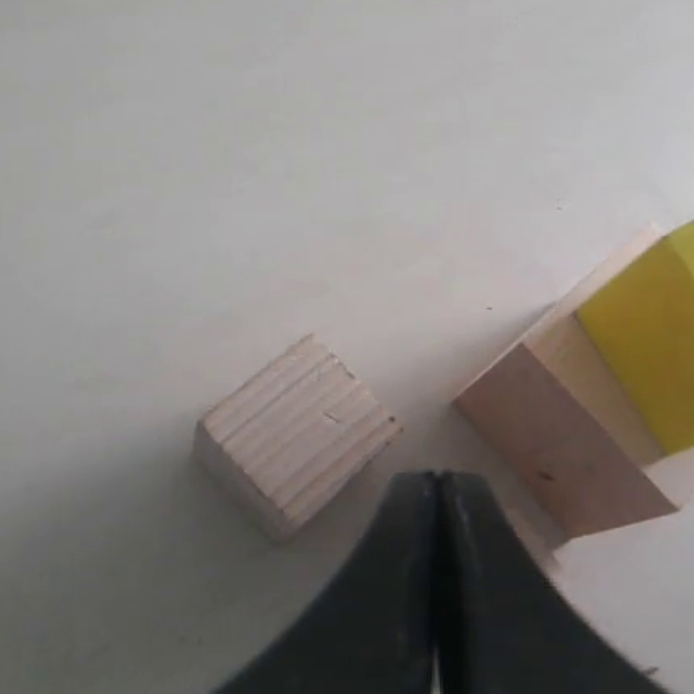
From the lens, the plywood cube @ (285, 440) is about 26.5cm away.
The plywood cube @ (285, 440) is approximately 5.7cm in width.
